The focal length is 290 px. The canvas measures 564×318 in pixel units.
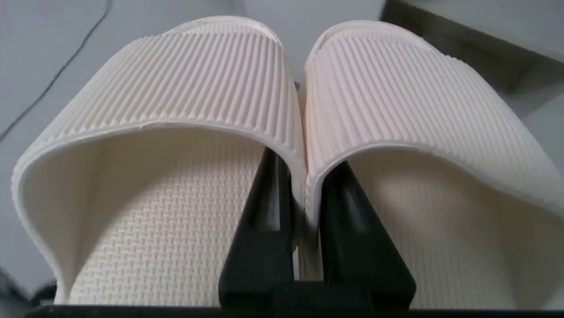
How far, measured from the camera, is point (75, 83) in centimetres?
92.0

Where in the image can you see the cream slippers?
(220, 106)

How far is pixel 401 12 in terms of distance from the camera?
434mm
